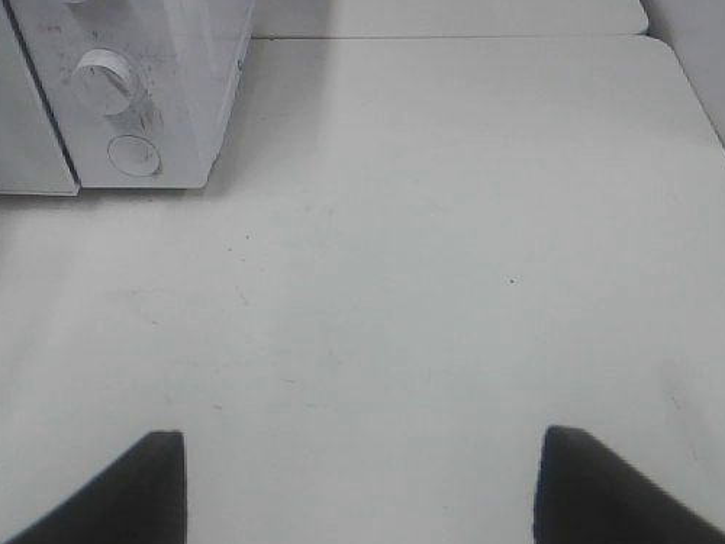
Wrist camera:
the microwave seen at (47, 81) depth (cm):
47.2
left-right and up-down from the gripper's centerline to the microwave (cm):
left: 19.5 and up: 3.1
